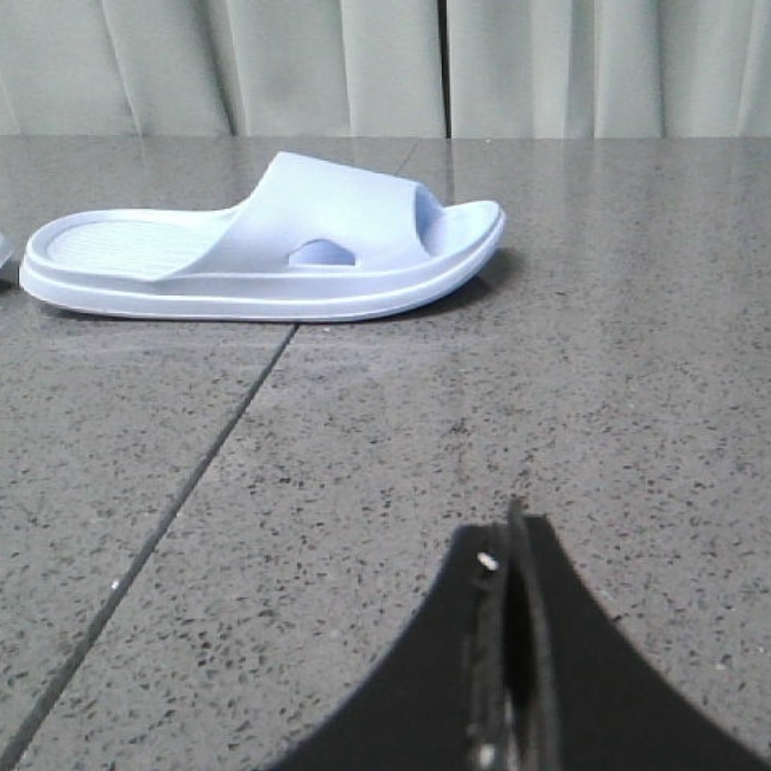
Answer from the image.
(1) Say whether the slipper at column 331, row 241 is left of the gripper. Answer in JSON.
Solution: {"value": true}
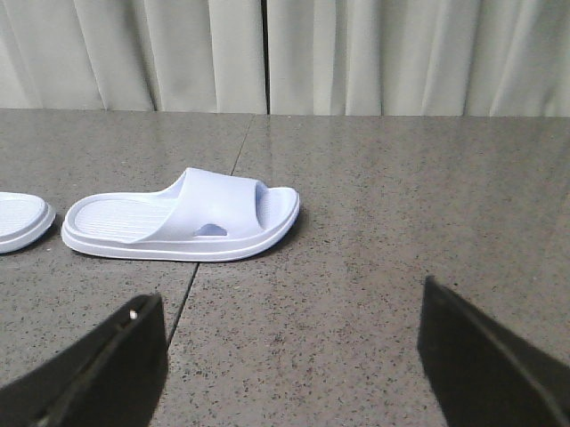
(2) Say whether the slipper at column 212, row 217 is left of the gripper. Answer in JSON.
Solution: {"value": true}
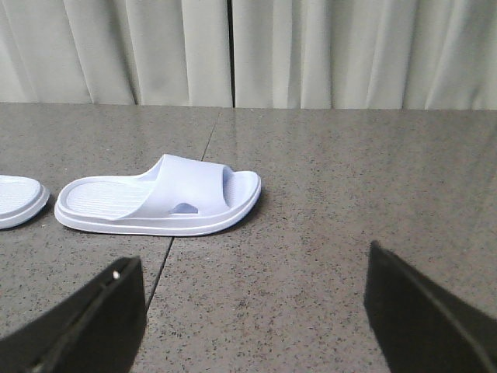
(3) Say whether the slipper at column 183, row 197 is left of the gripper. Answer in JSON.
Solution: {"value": true}
